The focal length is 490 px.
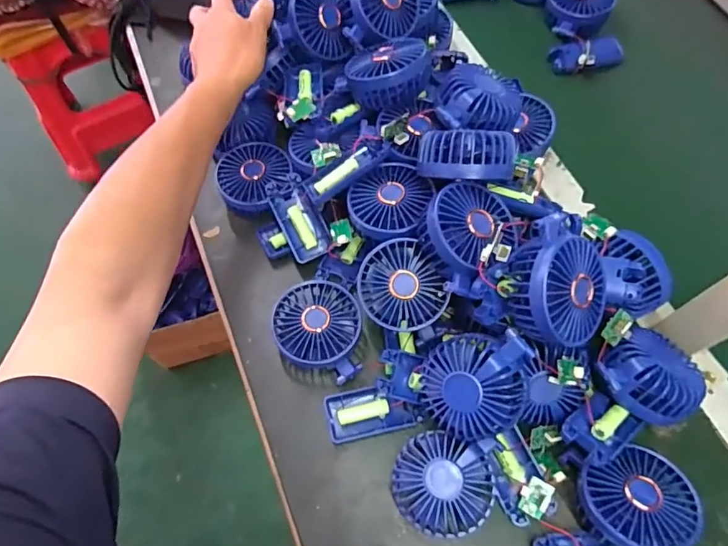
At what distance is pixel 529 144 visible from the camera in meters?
0.581

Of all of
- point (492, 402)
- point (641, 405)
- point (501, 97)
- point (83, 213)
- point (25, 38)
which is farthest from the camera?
point (25, 38)

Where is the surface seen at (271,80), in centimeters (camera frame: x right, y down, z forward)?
(-11.2, -23.0, 59.0)

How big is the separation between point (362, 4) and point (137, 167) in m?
0.317

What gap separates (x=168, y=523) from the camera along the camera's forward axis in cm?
105.2

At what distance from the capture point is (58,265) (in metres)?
0.321

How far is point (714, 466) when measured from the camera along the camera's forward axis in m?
0.461

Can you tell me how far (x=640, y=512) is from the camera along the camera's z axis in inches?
15.71

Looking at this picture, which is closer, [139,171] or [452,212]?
[139,171]

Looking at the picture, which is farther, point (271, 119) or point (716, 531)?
point (271, 119)

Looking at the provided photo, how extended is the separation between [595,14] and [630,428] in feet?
1.852

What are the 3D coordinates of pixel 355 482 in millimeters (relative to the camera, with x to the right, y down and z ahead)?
(-8, 192, 442)

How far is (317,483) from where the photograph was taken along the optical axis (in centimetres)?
44.3

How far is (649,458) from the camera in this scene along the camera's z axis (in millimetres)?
428

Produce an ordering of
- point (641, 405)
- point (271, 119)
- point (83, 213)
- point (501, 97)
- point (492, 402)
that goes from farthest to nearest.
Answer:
point (271, 119), point (501, 97), point (641, 405), point (492, 402), point (83, 213)

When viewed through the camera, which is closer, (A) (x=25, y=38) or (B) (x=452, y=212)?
(B) (x=452, y=212)

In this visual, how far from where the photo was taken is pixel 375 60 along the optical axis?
527 millimetres

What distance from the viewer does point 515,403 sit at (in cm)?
40.4

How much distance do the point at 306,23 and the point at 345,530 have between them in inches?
20.45

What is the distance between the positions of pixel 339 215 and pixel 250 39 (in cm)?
19.5

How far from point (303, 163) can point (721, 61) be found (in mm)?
596

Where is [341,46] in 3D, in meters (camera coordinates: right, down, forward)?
(-0.027, -0.259, 0.573)

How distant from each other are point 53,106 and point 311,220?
1078 mm
